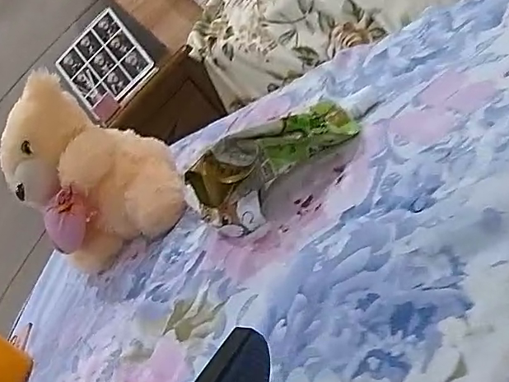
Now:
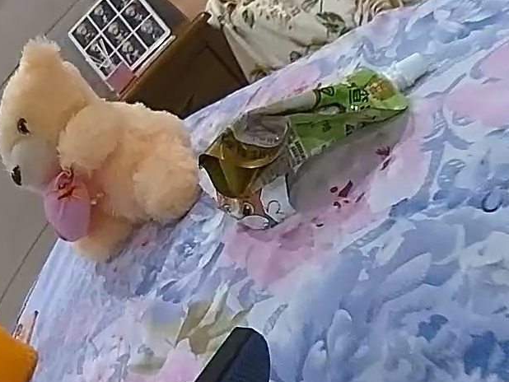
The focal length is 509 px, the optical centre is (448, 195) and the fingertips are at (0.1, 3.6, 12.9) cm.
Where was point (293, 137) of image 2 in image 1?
[264, 158]
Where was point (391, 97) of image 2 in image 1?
[346, 124]
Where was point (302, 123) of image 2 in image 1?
[271, 146]
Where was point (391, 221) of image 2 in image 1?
[341, 224]
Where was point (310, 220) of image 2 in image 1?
[278, 227]
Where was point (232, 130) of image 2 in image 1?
[212, 151]
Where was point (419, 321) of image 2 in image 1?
[358, 298]
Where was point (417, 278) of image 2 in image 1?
[358, 266]
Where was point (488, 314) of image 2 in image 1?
[409, 289]
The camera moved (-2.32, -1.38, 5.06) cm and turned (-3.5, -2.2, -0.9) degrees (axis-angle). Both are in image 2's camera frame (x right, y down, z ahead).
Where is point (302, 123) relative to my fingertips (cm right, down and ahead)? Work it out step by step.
Match in image 1: (271, 146)
Lens distortion: too large to triangulate
Estimated depth ≈ 27.3 cm
Right of the camera ≈ -8.1 cm
Down from the camera ≈ -4.0 cm
From the fingertips = (right, down, depth) - fingertips = (-8.1, -4.0, 27.3) - (0.1, 3.6, 12.9) = (-8.2, -7.6, 14.4) cm
Between the fingers? no
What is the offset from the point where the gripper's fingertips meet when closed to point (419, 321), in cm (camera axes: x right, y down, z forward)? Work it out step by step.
Match in image 1: (358, 298)
Lens distortion: small
With the camera's turn undone = (358, 298) rotated by (3.5, 2.2, 0.9) degrees = (378, 264)
Shift in y = 264 - 321 = -57 px
Pixels from centre = 264 - 195 = 69 px
Depth = (focal length × move down - pixels from centre × move ahead) / shift = (509 × (-1.38) - 69 × 5.06) / (-57) = (-702.42 - 349.14) / (-57) = -1051.56 / (-57) = 18.4 cm
Right of the camera ≈ -1.0 cm
Down from the camera ≈ 4.7 cm
From the fingertips = (right, down, depth) - fingertips = (-1.0, 4.7, 18.4) - (0.1, 3.6, 12.9) = (-1.1, 1.1, 5.5) cm
Between the fingers? no
